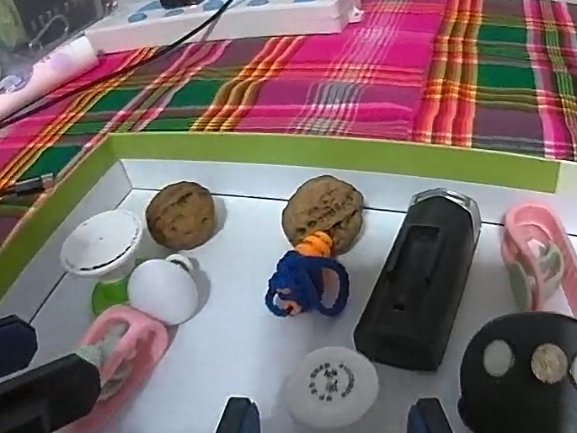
Getting the white cap near column 332, row 392 to the black disc near column 538, row 379 means moving it which way on screen, right or left?
=> right
If the robot picked up the black disc near column 538, row 379, which way would it have to carry it in the image to reach the black case near column 418, row 277, down or up?
=> up
Which way along the image's horizontal axis does the black disc near column 538, row 379 need to go to meet the black case near column 418, row 277? Reply with left or right.
=> left
relative to the black case near column 418, row 277, is the pink clip near column 122, row 350 down or up in the photo
=> down
For the white cap near column 332, row 392, the stationary target, which direction must the pink clip near column 122, row 350 be moved horizontally in the image?
=> right
Measured from the white cap near column 332, row 392, is the black case near column 418, row 277 up or down in the camera frame?
=> up
